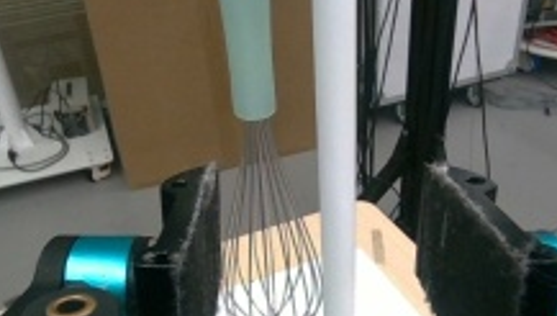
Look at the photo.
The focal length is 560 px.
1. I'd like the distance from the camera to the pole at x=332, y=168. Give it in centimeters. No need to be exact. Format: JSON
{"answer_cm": 27}
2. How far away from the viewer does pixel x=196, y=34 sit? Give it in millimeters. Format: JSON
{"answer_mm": 1816}
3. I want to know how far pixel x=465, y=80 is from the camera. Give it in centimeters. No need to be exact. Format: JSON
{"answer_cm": 239}
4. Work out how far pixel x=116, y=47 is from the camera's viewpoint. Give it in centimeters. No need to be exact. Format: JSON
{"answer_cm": 174}
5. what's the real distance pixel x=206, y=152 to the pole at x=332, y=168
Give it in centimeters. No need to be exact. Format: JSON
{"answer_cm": 176}
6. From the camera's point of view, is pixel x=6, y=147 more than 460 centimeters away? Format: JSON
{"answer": false}
